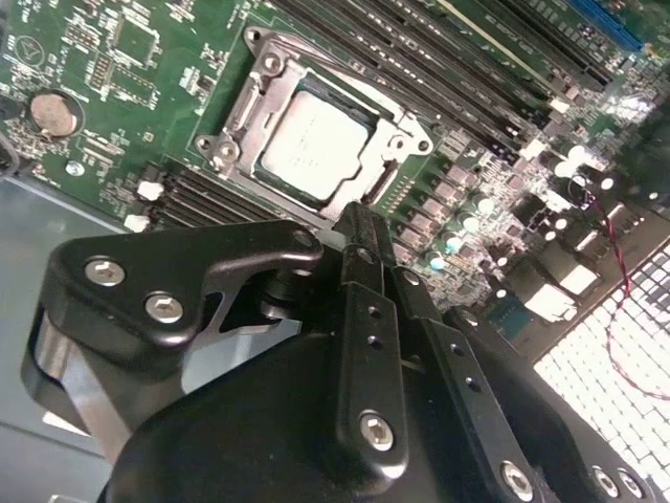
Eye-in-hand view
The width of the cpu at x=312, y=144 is 4 cm.
